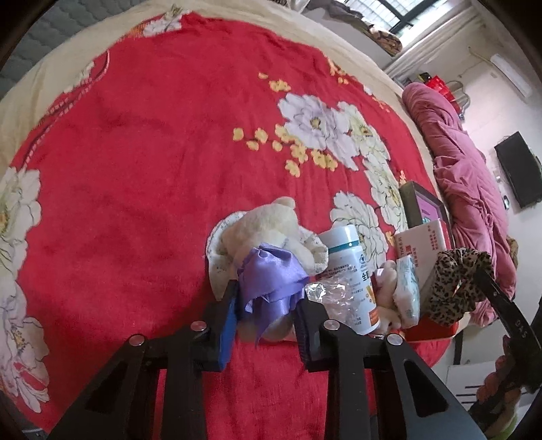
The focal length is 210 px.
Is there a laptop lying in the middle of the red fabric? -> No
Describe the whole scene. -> A large red fabric with pale flowers along its edges covers most of the view. Black gripper jaws reach in from the bottom towards a soft cream and purple item, with a white and blue cylinder beside it. More objects are gathered on the right, along with pink fabric and part of another dark robot arm.
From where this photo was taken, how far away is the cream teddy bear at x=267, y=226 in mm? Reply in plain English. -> 138mm, roughly.
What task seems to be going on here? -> Picking up or moving a soft item
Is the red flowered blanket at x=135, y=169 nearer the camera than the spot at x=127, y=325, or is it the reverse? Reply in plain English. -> the spot at x=127, y=325
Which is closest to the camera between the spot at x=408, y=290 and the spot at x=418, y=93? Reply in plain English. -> The spot at x=408, y=290, by the look of it.
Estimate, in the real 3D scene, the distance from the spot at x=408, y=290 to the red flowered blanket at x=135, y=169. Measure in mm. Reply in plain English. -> Best guess: 290mm.
